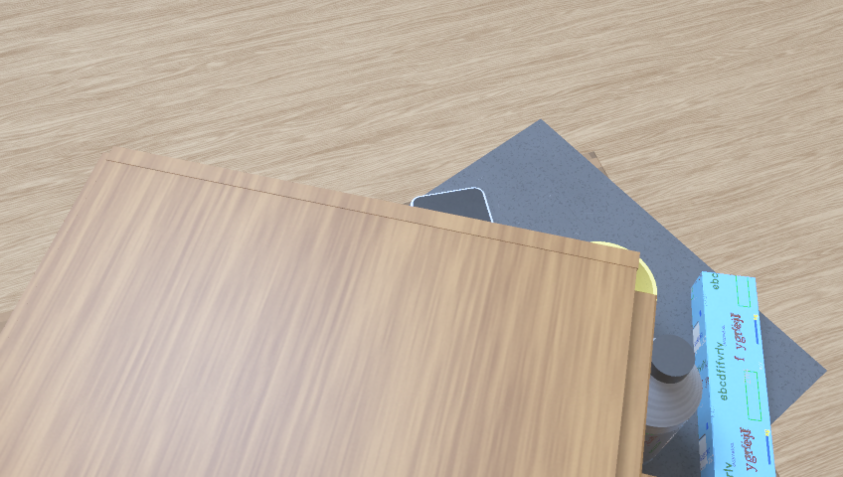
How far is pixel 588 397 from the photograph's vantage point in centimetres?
31.2

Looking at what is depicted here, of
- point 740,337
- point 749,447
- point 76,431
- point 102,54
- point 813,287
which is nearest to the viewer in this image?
point 76,431

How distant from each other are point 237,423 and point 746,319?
500 millimetres

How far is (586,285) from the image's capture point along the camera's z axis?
13.33 inches

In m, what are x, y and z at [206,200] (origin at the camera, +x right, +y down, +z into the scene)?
(-0.098, -0.017, 0.359)

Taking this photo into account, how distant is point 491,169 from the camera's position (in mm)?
789

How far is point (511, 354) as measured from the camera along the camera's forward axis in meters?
0.322

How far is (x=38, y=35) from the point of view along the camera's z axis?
76.65 inches

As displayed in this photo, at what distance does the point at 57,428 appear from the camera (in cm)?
30.3

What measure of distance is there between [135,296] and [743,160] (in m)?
1.675

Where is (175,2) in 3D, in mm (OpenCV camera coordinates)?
(-626, -600, 2014)

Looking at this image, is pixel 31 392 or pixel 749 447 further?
pixel 749 447

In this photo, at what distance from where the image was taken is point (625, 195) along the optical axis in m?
0.775

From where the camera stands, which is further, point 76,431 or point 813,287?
point 813,287

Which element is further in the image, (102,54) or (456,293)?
(102,54)

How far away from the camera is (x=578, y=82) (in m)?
1.886

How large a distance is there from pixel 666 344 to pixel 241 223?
310mm

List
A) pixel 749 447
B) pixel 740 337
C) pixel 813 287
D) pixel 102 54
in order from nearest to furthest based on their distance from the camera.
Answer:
1. pixel 749 447
2. pixel 740 337
3. pixel 813 287
4. pixel 102 54

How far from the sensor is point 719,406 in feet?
2.055

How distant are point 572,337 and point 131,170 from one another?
0.214 metres

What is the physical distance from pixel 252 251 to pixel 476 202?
17.07 inches

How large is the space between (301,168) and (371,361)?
145.9 cm

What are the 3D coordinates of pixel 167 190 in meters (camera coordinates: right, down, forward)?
(-0.116, -0.022, 0.362)
